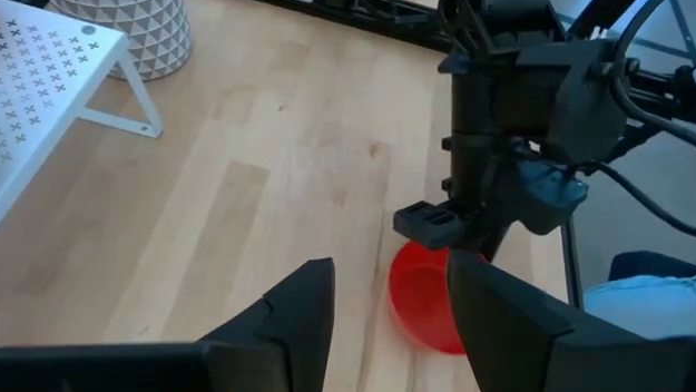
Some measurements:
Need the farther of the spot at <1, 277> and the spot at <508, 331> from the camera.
the spot at <1, 277>
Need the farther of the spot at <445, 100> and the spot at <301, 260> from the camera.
the spot at <445, 100>
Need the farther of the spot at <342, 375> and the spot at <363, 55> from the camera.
the spot at <363, 55>
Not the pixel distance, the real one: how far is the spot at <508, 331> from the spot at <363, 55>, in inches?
21.1 inches
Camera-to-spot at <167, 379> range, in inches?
1.4 inches
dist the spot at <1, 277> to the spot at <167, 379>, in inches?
16.7 inches
